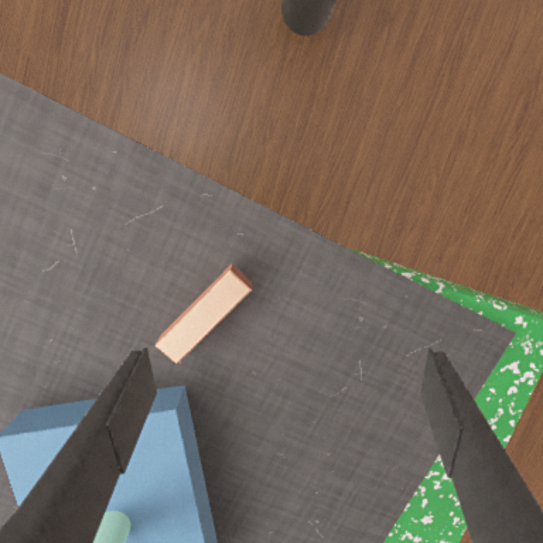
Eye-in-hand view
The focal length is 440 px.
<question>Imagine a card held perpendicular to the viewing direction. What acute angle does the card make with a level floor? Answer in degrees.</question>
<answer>13 degrees</answer>
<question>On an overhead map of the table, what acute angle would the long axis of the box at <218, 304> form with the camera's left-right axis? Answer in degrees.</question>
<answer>45 degrees</answer>
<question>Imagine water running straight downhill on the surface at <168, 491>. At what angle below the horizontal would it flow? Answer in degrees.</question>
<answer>0 degrees</answer>
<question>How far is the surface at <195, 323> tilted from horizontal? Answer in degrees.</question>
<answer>0 degrees</answer>
